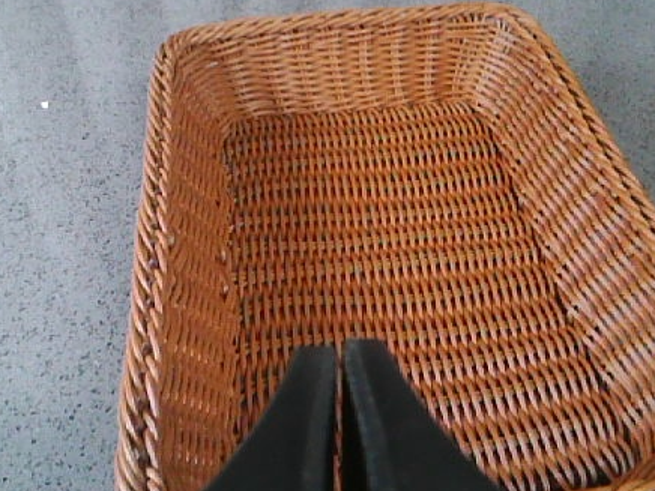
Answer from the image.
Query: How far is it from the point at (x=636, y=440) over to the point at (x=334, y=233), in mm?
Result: It's about 180 mm.
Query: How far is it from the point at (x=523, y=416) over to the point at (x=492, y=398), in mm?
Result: It's about 15 mm.
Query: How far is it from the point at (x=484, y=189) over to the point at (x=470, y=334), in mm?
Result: It's about 104 mm.
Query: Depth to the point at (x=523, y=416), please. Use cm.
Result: Looks like 32.9 cm.
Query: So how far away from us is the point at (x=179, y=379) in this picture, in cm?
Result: The point at (x=179, y=379) sits about 30.5 cm away.
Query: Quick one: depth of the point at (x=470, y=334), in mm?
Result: Somewhere near 360 mm.
